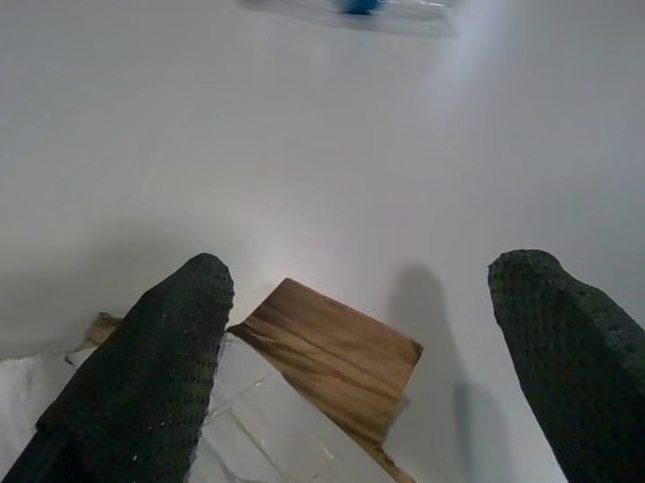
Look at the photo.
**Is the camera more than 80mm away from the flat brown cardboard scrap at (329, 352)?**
yep

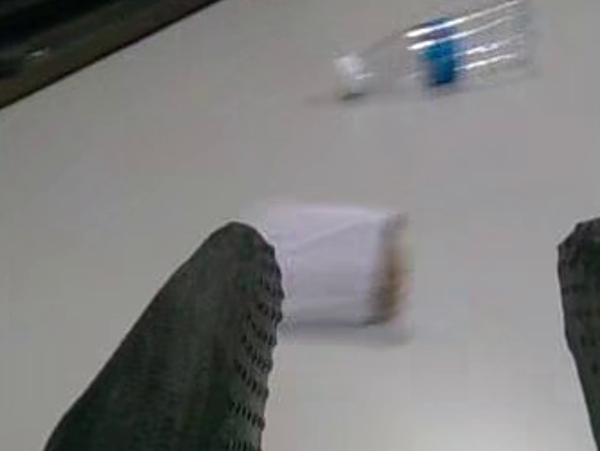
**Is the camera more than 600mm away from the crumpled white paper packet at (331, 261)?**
nope

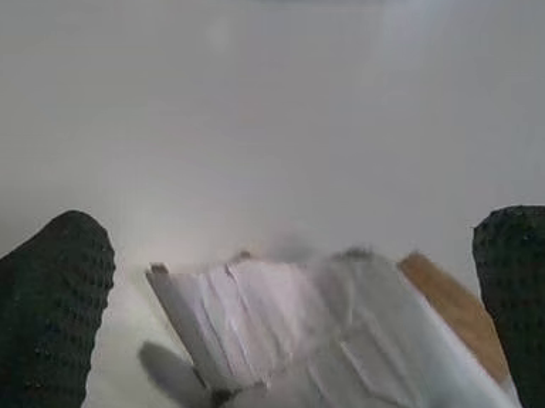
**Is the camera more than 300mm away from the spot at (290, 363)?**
nope

